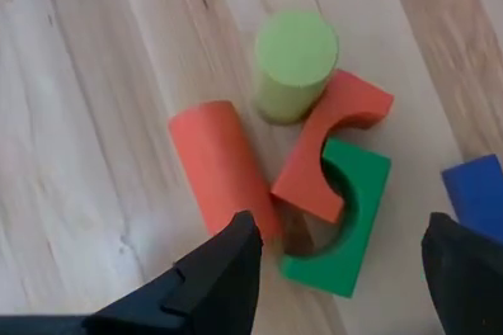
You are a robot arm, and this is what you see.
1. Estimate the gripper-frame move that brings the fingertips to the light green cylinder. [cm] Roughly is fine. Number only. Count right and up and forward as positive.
(-1, +5, +5)
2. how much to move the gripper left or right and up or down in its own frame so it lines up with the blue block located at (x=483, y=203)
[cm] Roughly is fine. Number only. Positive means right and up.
(+7, -3)
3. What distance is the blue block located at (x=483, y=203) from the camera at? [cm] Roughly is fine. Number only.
19
